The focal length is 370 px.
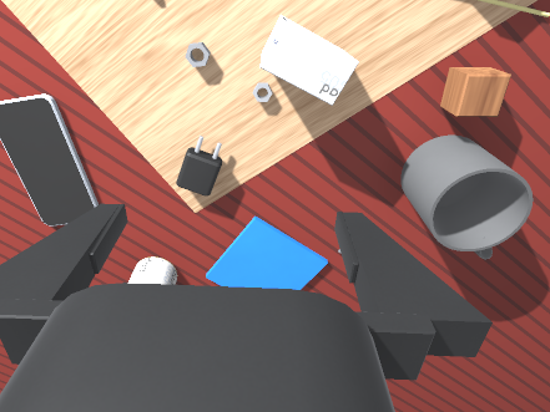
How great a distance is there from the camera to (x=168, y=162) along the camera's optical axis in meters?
0.386

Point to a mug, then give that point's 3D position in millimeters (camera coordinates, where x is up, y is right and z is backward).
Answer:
(469, 202), at (5, 204, -405)

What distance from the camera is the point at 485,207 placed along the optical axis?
385mm

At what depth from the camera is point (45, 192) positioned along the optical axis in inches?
15.40

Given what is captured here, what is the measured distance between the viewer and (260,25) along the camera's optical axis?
320 mm

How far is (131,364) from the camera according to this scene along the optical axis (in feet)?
0.206

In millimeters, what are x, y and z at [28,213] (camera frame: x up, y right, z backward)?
(-8, -288, -414)

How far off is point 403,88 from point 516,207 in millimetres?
148

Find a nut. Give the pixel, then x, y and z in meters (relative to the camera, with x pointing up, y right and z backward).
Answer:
(262, 86), at (0.112, -0.013, -0.339)

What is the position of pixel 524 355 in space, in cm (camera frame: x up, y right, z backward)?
(-20.9, 34.9, -55.5)

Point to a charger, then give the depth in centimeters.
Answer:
(200, 169), 36.8 centimeters

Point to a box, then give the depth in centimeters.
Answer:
(307, 60), 27.5 centimeters

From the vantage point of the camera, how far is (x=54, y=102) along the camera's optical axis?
345 millimetres

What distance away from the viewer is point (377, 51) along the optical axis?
335 mm

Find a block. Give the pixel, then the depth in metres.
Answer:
[474, 91], 0.321 metres

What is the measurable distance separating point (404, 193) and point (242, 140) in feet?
0.611

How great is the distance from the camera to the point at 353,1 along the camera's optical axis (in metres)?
0.313
